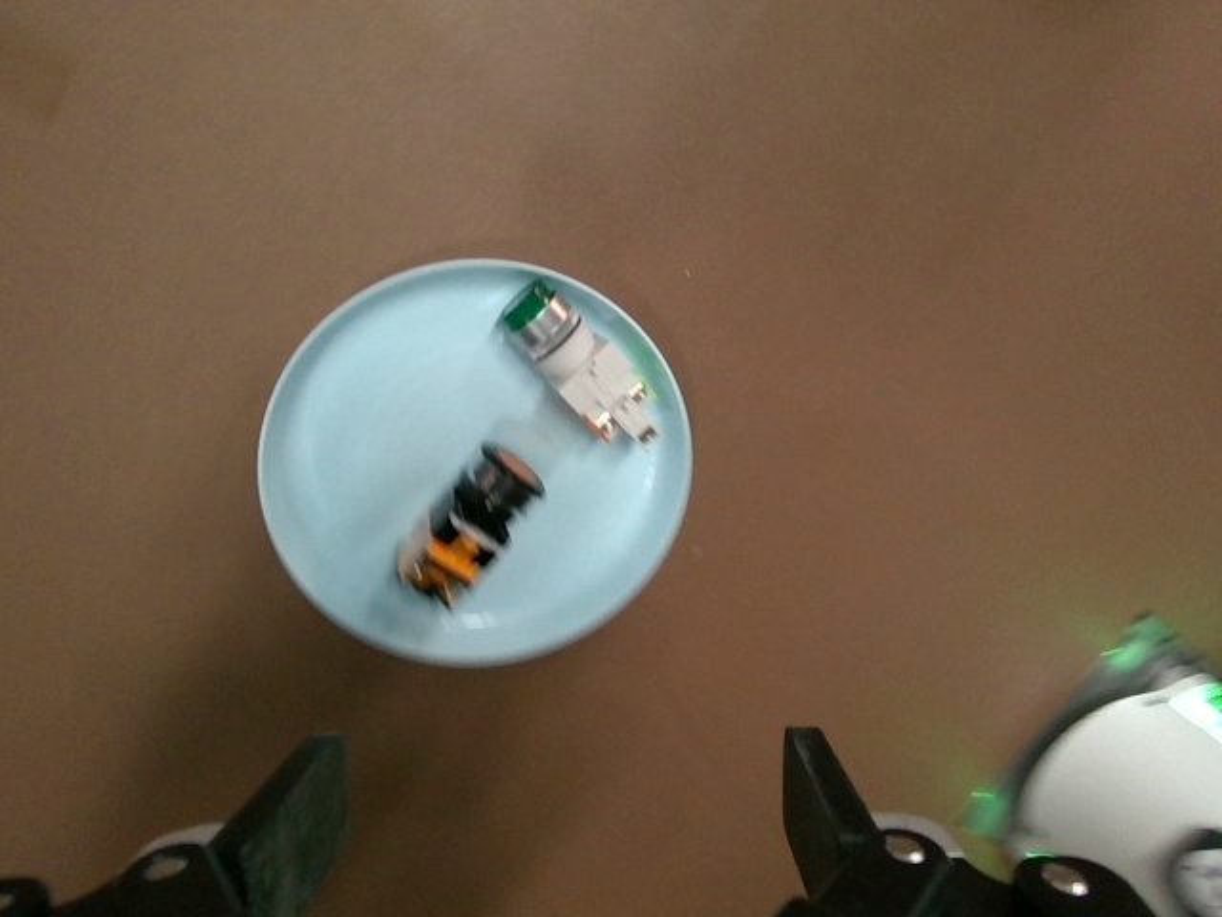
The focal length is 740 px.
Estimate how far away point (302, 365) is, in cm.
29.3
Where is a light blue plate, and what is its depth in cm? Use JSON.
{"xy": [388, 400], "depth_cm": 31.4}
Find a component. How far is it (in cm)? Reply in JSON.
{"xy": [592, 373], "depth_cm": 29.9}
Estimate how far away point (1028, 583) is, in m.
0.45
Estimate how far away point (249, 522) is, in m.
0.32
